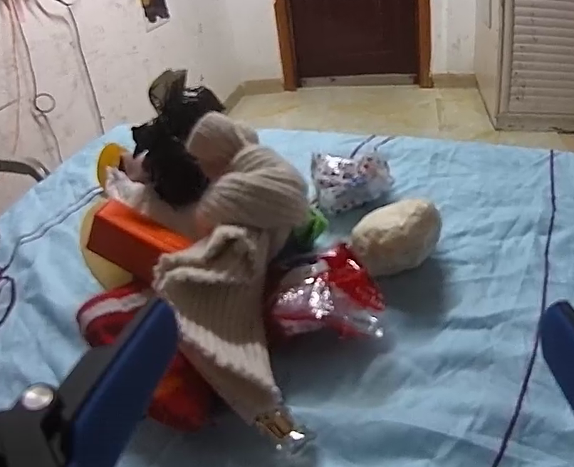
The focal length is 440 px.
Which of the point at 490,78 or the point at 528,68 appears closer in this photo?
the point at 528,68

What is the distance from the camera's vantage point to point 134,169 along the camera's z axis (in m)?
0.28

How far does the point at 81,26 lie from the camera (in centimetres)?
126.3

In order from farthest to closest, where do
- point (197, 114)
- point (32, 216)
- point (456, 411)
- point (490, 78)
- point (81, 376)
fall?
point (490, 78) → point (32, 216) → point (197, 114) → point (456, 411) → point (81, 376)

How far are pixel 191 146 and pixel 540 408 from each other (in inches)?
8.45

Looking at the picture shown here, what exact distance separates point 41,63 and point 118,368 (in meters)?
1.37

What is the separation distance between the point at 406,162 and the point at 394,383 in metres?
0.20

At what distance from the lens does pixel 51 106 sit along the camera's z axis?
119.3 cm

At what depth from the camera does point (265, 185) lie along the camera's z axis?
0.21 metres

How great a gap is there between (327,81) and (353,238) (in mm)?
2540

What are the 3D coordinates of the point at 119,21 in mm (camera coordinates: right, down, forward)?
(-673, -780, 1463)

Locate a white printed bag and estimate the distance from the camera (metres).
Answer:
(352,180), 0.288 metres

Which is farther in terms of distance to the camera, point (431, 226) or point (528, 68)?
point (528, 68)

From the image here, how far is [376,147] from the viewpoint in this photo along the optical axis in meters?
0.37

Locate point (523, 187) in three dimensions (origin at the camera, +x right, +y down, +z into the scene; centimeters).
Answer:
(17.3, -3.2, 28.7)

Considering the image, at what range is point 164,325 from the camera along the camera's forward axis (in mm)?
109

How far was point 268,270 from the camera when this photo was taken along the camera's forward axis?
232 millimetres

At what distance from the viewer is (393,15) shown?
2237 mm
